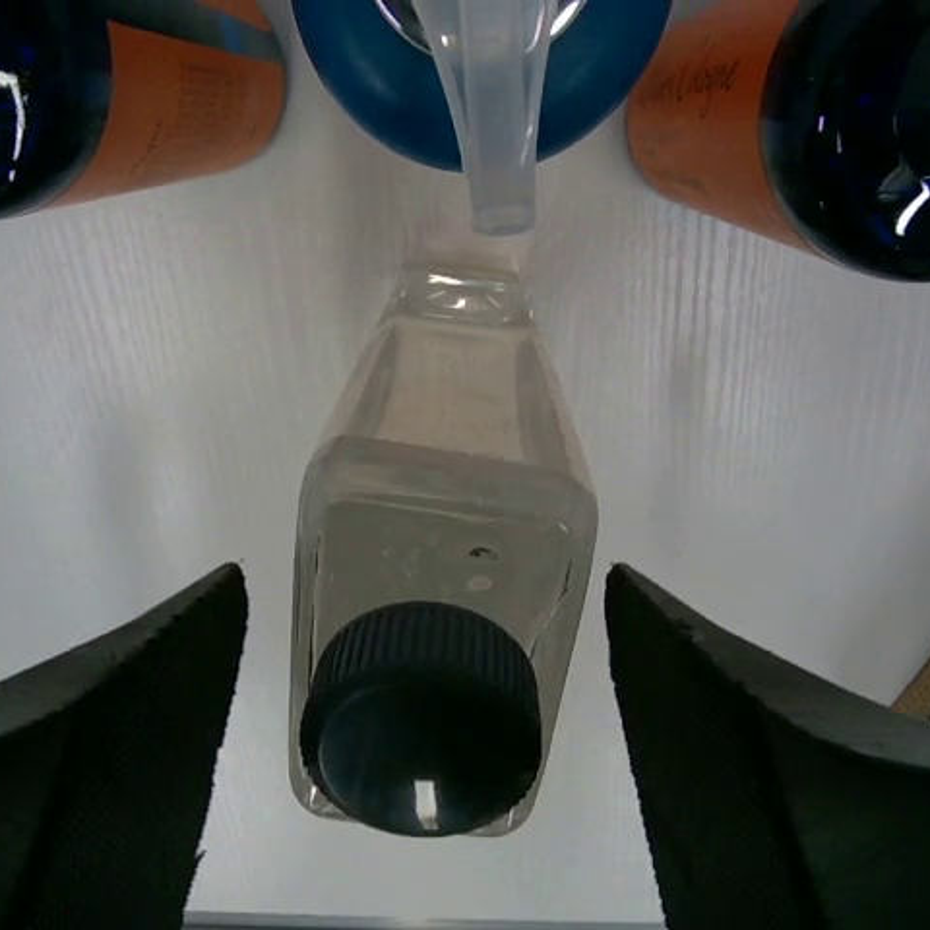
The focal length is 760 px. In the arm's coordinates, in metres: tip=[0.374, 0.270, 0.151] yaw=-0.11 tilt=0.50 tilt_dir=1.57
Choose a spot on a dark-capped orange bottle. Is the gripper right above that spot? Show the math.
Dark-capped orange bottle: at (874, 134)
Going straight down, the gripper lands at: (422, 574)
Offset right in the picture ≈ 0.064 m
Offset up in the picture ≈ 0.079 m
Picture right, in the arm's axes = (cos(yaw), sin(yaw)) = (cos(-0.11), sin(-0.11)) = (0.994, -0.110)
Picture up, in the arm's axes = (-sin(yaw), cos(yaw)) = (0.110, 0.994)
Move = offset right · picture right + offset up · picture up = 0.064 · (0.994, -0.110) + 0.079 · (0.110, 0.994) = (0.072, 0.071) m
New position = tip + move = (0.374, 0.270) + (0.072, 0.071) = (0.446, 0.341) m
Length of the move = √(0.072² + 0.071²) = 0.101 m
Lined up (within 0.02 m)? 0.101 ≥ 0.02, so no
